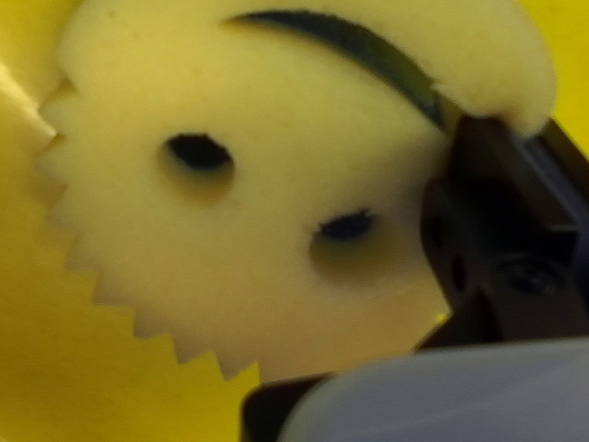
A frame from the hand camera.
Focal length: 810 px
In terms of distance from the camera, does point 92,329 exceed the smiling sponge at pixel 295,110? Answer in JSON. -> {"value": true}
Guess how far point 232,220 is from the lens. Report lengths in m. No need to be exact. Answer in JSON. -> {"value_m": 0.16}
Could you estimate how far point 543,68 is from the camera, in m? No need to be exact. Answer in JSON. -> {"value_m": 0.14}
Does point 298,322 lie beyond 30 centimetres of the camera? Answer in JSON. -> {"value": false}
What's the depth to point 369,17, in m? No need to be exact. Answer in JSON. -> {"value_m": 0.14}
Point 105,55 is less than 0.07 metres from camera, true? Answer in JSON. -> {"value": false}
